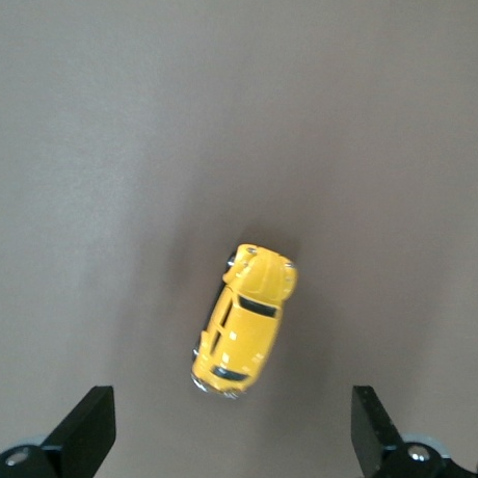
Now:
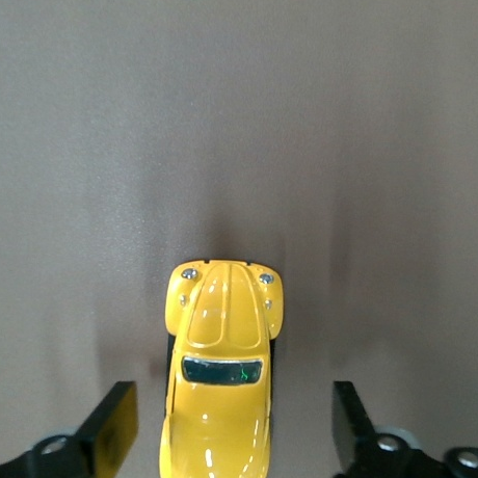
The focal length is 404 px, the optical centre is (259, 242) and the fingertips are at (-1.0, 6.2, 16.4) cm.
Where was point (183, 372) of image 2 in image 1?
[238, 301]
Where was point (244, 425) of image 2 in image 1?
[261, 338]
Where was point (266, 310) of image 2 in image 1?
[285, 282]
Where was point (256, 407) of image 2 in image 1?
[270, 330]
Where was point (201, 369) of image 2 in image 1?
[247, 302]
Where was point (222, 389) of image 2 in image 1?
[256, 315]
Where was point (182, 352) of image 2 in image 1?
[237, 292]
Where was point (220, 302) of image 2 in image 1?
[264, 272]
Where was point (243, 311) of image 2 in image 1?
[274, 280]
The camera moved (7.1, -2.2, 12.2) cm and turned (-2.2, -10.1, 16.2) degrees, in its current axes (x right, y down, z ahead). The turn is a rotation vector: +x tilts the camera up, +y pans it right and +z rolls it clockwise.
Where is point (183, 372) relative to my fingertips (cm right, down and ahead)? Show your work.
In image 1: (238, 301)
Lens distortion: small
Without the rotation = (238, 301) rotated by (2.2, 10.1, -16.2) degrees = (324, 279)
Parallax in x = 324 - 183 = 141 px
Pixels from centre = 324 - 259 = 65 px
Depth = (focal length · move right - pixels from centre · move ahead) / parallax = (404 · 7.1 - 65 · 12.2) / 141 = (2868.4 - 793) / 141 = 2075.4 / 141 = 14.7 cm
Right of the camera = (x - centre x) · depth / focal length = (183 - 259) · 14.7 / 404 = -2.8 cm
Down from the camera = (y - centre y) · depth / focal length = (372 - 242) · 14.7 / 404 = 4.7 cm
Offset = (right, down, depth) - fingertips = (-2.8, 4.7, 14.7) - (-1.0, 6.2, 16.4) = (-1.8, -1.5, -1.7) cm
Between the fingers? maybe
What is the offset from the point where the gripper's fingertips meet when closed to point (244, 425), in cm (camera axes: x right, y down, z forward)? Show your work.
In image 1: (261, 338)
Lens distortion: small
Without the rotation = (261, 338) rotated by (2.2, 10.1, -16.2) degrees = (357, 309)
Parallax in y = 309 - 425 = -116 px
Pixels from centre = 309 - 242 = 67 px
Depth = (focal length · move down - pixels from centre · move ahead) / parallax = (404 · (-2.2) - 67 · 12.2) / (-116) = (-888.8 - 817.4) / (-116) = -1706.2 / (-116) = 14.7 cm
Right of the camera = (x - centre x) · depth / focal length = (244 - 259) · 14.7 / 404 = -0.5 cm
Down from the camera = (y - centre y) · depth / focal length = (425 - 242) · 14.7 / 404 = 6.7 cm
Offset = (right, down, depth) - fingertips = (-0.5, 6.7, 14.7) - (-1.0, 6.2, 16.4) = (0.5, 0.5, -1.7) cm
Between the fingers? yes
